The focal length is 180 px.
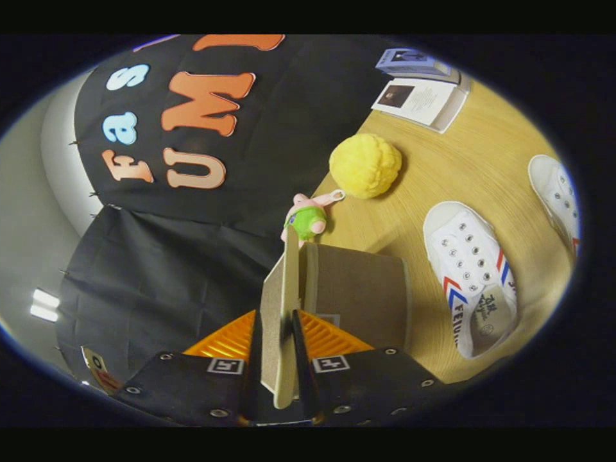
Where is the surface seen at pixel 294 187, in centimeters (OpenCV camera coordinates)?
(-5.7, -18.4, 74.6)

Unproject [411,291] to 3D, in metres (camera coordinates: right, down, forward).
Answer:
(0.139, 0.076, 0.202)

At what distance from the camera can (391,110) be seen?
316 mm

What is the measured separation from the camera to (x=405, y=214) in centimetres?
25.0

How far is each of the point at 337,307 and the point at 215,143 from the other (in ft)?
2.180

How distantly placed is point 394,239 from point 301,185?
541 mm

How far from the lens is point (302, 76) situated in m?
0.392

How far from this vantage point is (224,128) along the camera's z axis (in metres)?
0.502

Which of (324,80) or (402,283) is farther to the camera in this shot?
(324,80)

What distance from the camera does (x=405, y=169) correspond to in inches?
10.42

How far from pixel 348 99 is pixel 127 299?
1.191 metres

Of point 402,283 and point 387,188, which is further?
point 387,188

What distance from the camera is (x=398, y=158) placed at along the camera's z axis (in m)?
0.256

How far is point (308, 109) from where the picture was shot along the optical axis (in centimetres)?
47.9

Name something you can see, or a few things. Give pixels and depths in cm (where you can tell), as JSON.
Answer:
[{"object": "shoes", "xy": [470, 276]}, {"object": "storage box", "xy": [365, 295], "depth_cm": 17.4}, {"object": "box lid", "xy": [286, 321]}, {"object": "bluish printed booklet", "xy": [412, 63]}]

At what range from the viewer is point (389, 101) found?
326 mm

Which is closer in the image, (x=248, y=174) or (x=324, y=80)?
(x=324, y=80)

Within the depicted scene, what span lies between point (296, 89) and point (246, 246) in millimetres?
803
